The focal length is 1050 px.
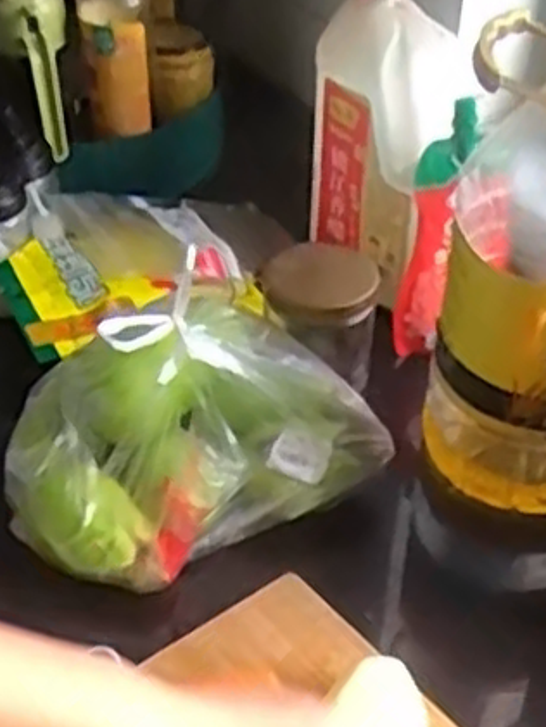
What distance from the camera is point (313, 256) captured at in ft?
2.559

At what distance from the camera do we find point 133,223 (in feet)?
2.814

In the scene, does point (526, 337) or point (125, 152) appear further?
point (125, 152)

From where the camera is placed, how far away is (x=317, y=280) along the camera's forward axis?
2.520 feet

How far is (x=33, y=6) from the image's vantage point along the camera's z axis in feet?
2.911

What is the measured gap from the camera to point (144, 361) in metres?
0.625

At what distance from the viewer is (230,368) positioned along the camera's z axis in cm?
63.6

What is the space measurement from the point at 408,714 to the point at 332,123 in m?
0.480

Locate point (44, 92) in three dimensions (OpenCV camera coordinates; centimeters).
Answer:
(-18.9, -22.3, 89.4)

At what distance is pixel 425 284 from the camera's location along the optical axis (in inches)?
32.69

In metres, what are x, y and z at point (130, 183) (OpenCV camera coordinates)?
(-0.128, -0.160, 0.965)

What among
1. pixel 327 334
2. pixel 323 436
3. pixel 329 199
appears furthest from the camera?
pixel 329 199

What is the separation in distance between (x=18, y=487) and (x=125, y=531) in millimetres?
85

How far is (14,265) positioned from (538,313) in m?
0.405

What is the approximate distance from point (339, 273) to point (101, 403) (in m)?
0.210

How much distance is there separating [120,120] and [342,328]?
0.983 feet

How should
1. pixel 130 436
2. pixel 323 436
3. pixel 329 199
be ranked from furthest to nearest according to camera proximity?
pixel 329 199, pixel 323 436, pixel 130 436

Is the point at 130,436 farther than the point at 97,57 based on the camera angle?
No

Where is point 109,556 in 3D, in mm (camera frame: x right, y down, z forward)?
(-98, 116, 625)

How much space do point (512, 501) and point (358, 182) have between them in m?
0.287

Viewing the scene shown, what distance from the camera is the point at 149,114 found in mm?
954

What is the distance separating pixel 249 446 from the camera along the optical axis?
691mm
